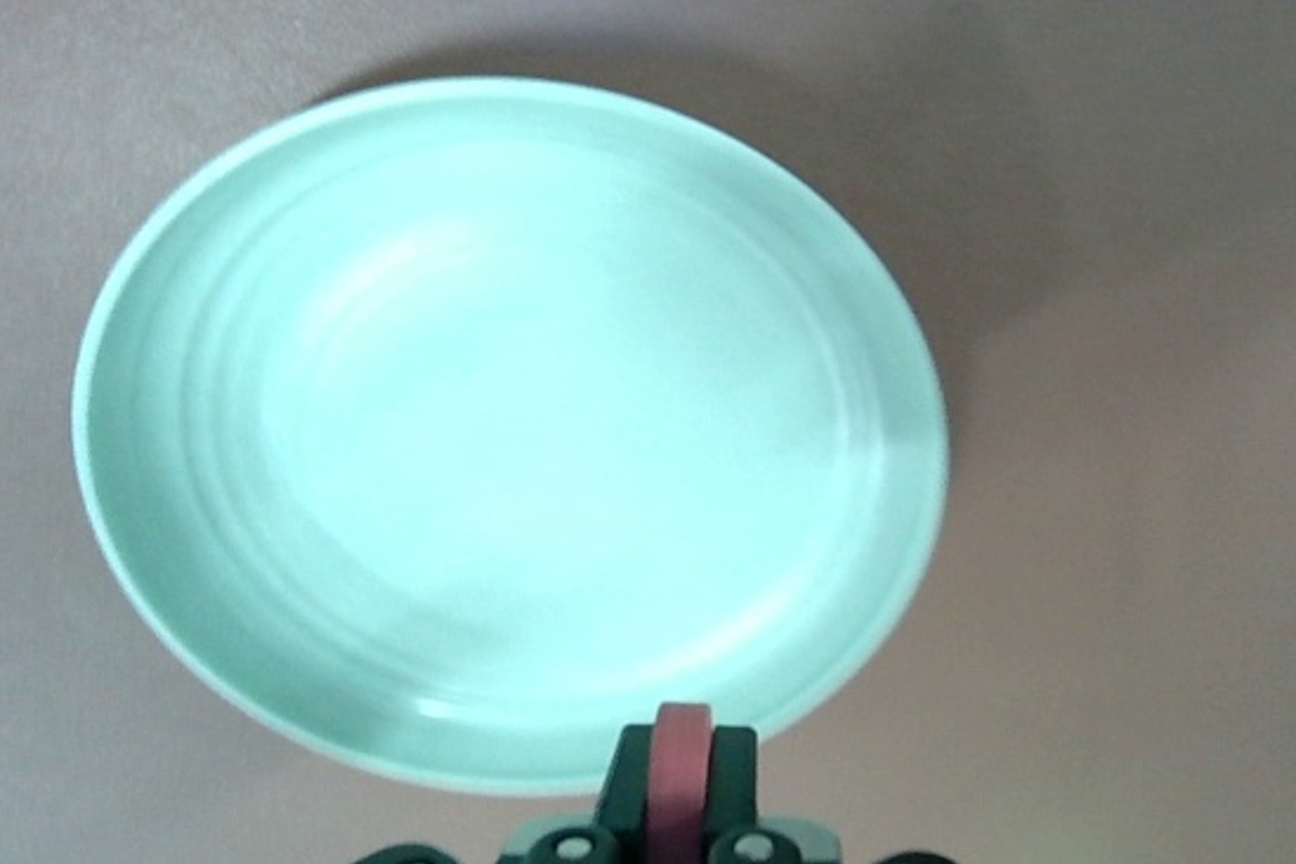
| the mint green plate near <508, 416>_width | 8 inches. |
